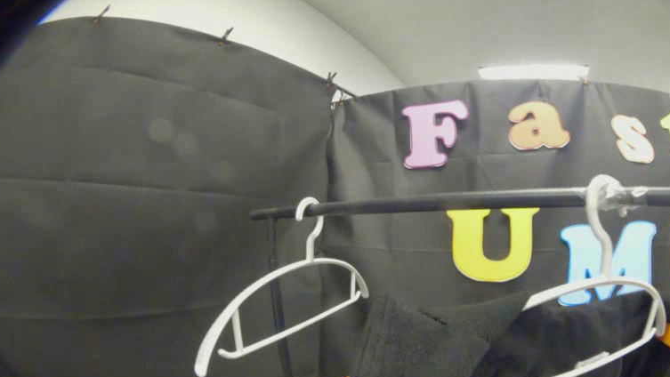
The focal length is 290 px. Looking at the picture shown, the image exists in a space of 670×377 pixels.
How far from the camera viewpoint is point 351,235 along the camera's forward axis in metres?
1.123

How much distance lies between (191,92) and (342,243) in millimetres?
886

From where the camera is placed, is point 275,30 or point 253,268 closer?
point 253,268

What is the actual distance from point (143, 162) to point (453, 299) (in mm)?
1124

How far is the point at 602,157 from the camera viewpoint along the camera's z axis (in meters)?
0.653

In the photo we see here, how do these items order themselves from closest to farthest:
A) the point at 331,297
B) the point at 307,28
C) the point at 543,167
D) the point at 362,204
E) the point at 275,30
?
the point at 362,204
the point at 543,167
the point at 331,297
the point at 275,30
the point at 307,28

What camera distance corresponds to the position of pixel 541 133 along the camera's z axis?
2.867 ft

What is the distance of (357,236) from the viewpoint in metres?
1.110

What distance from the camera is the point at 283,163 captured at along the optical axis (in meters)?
1.124

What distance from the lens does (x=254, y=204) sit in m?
0.966

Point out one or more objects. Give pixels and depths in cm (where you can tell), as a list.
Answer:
- black upright post (279, 324)
- white hanger (601, 307)
- black rail (495, 200): 22.6 cm
- black knit garment (415, 359)

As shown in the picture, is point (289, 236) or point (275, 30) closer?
point (289, 236)

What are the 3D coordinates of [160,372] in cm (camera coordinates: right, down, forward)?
(-52.1, 54.4, 51.8)

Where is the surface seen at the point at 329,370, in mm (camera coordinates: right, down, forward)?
(-45, 825, 928)

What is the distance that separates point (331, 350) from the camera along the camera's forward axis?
37.78 inches

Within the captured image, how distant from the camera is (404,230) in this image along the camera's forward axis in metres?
1.035

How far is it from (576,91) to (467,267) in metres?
0.937

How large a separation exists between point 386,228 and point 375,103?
2.362 feet
